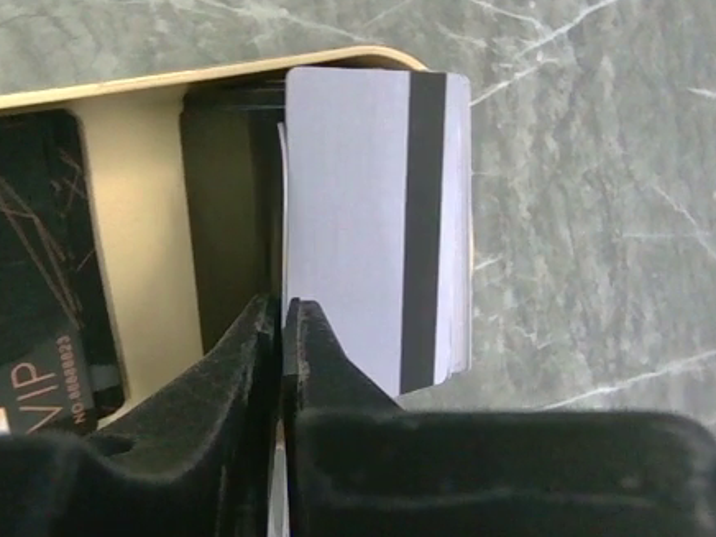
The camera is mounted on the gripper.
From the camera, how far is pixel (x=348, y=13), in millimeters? 234 mm
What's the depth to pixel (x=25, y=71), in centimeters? 17.8 cm
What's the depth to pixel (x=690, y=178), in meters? 0.377 m
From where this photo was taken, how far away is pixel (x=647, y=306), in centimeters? 37.6 cm
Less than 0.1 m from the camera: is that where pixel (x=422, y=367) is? nope
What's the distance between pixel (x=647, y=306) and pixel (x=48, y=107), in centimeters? 30.9 cm
